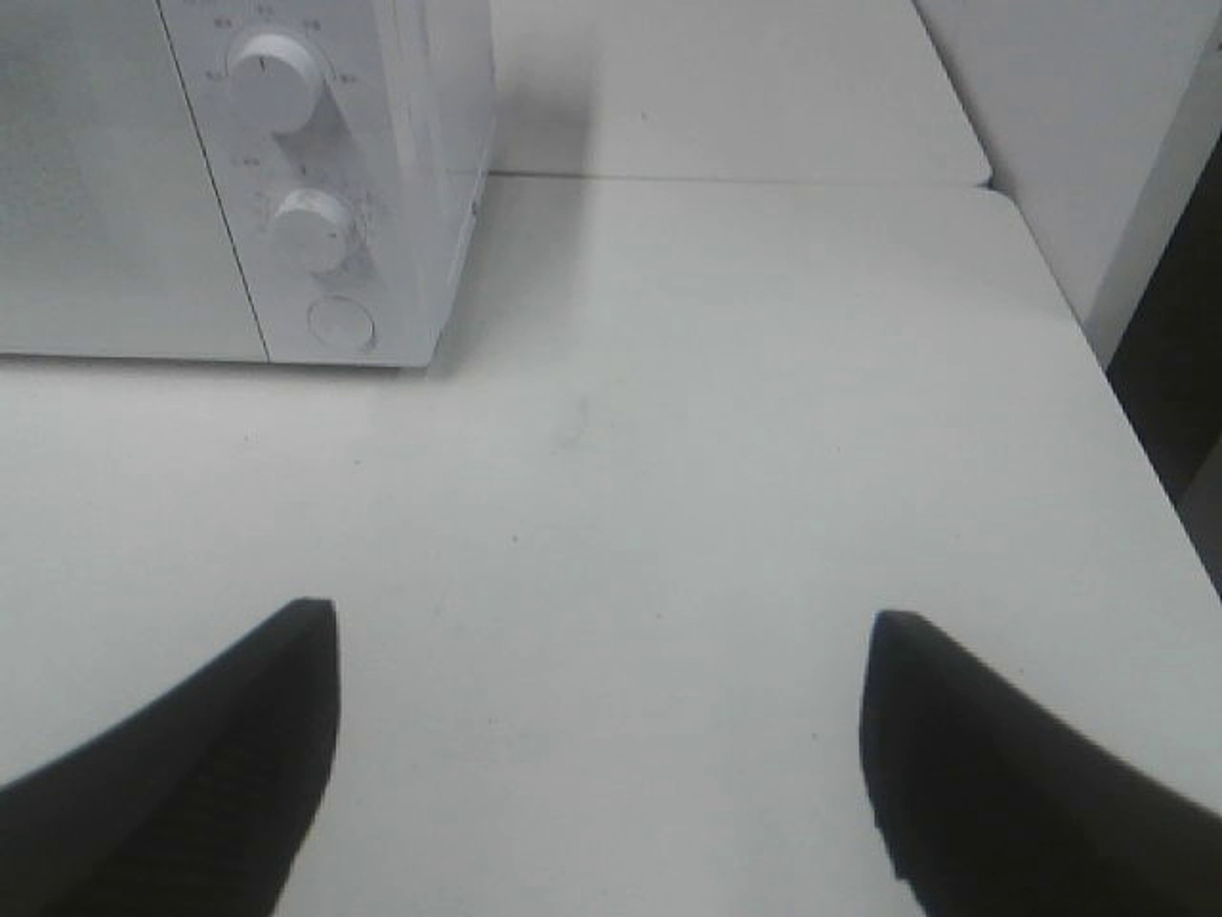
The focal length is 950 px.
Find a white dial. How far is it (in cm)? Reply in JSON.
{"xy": [277, 75], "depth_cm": 41.4}
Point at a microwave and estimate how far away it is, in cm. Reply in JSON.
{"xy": [243, 180], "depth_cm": 46.6}
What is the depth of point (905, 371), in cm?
56.7
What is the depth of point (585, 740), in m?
0.402
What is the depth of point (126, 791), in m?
0.071
